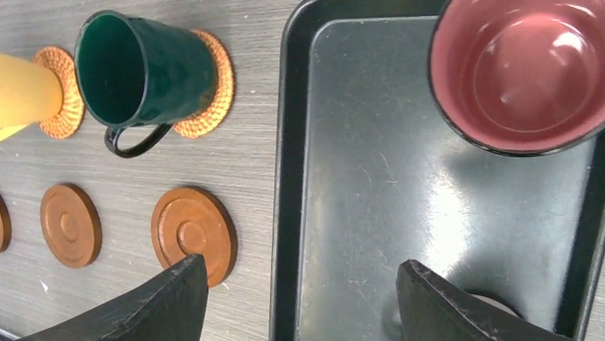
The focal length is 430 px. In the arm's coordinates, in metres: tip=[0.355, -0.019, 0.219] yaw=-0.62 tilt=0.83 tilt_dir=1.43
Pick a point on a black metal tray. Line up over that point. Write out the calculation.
Black metal tray: pixel (394, 194)
Going straight down, the gripper lands at: (426, 199)
Offset right in the image ≈ -0.025 m
Offset up in the image ≈ 0.002 m
Image right, in the arm's axes = (cos(yaw), sin(yaw)) = (cos(-0.62), sin(-0.62)) = (0.814, -0.581)
Image up, in the arm's axes = (-sin(yaw), cos(yaw)) = (0.581, 0.814)
Move = offset right × image right + offset up × image up = -0.025 × (0.814, -0.581) + 0.002 × (0.581, 0.814) = (-0.019, 0.016) m
Target = tip + move = (0.355, -0.019) + (-0.019, 0.016) = (0.336, -0.003) m
Length of the move = √((-0.019)² + 0.016²) = 0.025 m
Lined up before moving (within 0.02 m)? 0.025 ≥ 0.02, so no
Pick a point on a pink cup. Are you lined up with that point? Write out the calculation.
Pink cup: pixel (544, 34)
Going straight down, the gripper lands at: (426, 199)
Offset right in the image ≈ 0.074 m
Offset up in the image ≈ 0.112 m
Image right, in the arm's axes = (cos(yaw), sin(yaw)) = (cos(-0.62), sin(-0.62)) = (0.814, -0.581)
Image up, in the arm's axes = (-sin(yaw), cos(yaw)) = (0.581, 0.814)
Move = offset right × image right + offset up × image up = 0.074 × (0.814, -0.581) + 0.112 × (0.581, 0.814) = (0.125, 0.048) m
Target = tip + move = (0.355, -0.019) + (0.125, 0.048) = (0.480, 0.029) m
Length of the move = √(0.125² + 0.048²) = 0.134 m
Lined up (within 0.02 m)? 0.134 ≥ 0.02, so no
